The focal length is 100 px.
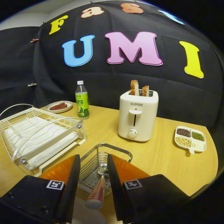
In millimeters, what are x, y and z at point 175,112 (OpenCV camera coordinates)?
(415, 3, 567)

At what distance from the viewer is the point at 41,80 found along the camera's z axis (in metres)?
0.88

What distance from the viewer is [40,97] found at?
0.94 meters

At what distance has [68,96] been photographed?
852mm

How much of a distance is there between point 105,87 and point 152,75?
32.7 cm

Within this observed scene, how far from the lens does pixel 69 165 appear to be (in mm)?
97

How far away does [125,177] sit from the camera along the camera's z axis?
0.259ft

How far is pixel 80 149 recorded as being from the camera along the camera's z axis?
290 mm

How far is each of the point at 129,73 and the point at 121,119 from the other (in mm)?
404

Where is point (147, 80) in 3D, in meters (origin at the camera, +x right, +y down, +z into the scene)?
(0.216, -0.212, 0.565)

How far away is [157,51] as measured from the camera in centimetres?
45.9

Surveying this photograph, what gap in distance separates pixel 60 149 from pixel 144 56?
2.183 feet

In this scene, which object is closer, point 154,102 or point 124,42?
point 154,102

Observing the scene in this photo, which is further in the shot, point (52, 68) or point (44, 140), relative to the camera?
point (52, 68)

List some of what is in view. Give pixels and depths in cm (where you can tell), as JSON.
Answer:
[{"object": "white plate", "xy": [87, 216]}, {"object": "dish rack", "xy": [40, 133], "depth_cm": 33.5}, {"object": "wire basket", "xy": [108, 149]}, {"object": "spoon", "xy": [97, 189]}]

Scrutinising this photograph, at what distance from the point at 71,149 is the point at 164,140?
1.093 ft

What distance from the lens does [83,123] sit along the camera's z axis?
31.2 cm
